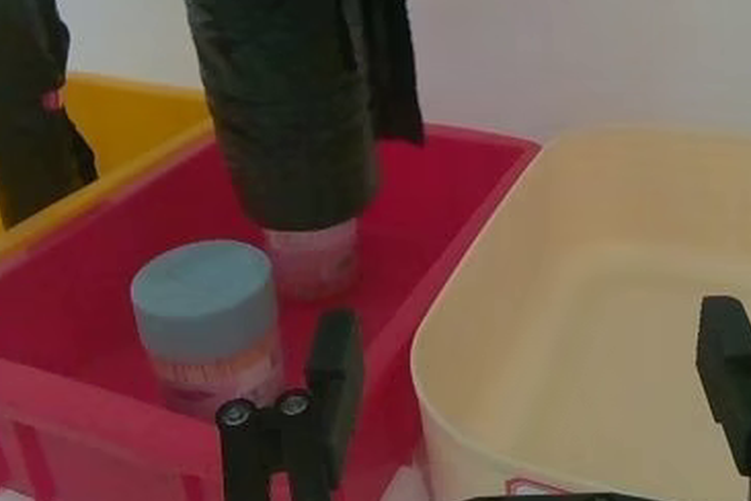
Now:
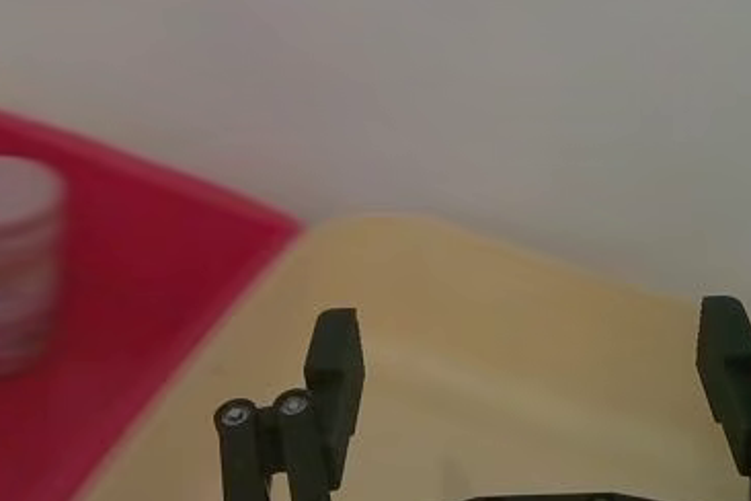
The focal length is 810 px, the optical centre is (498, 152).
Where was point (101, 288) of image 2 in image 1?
[386, 233]
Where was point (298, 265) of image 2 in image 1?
[545, 171]
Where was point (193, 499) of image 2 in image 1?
[499, 357]
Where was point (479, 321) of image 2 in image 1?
[707, 209]
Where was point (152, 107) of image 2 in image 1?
hidden
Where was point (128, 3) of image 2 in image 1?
hidden
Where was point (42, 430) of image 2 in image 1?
[369, 328]
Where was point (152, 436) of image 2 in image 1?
[467, 278]
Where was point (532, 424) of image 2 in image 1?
out of view
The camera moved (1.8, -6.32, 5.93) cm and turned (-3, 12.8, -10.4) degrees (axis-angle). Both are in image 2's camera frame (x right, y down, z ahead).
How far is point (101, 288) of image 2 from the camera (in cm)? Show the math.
Same point in image 1: (386, 233)
Lens distortion: small
Without the rotation = (386, 233) rotated by (3, -12.8, 10.4) degrees = (184, 154)
Shift in y = 154 - 288 = -134 px
Pixels from centre = 154 - 152 = 2 px
Depth = (focal length * move down - pixels from centre * move ahead) / shift = (810 * (-6.32) - 2 * 5.93) / (-134) = (-5119.2 - 11.86) / (-134) = -5131.06 / (-134) = 38.3 cm
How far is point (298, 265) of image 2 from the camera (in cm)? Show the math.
Same point in image 1: (545, 171)
Lens distortion: small
Without the rotation = (545, 171) rotated by (3, -12.8, 10.4) degrees = (363, 120)
Shift in y = 120 - 265 = -145 px
Pixels from centre = 120 - 152 = -32 px
Depth = (focal length * move down - pixels from centre * move ahead) / shift = (810 * (-6.32) - (-32) * 5.93) / (-145) = (-5119.2 - (-189.76)) / (-145) = -4929.44 / (-145) = 34.0 cm
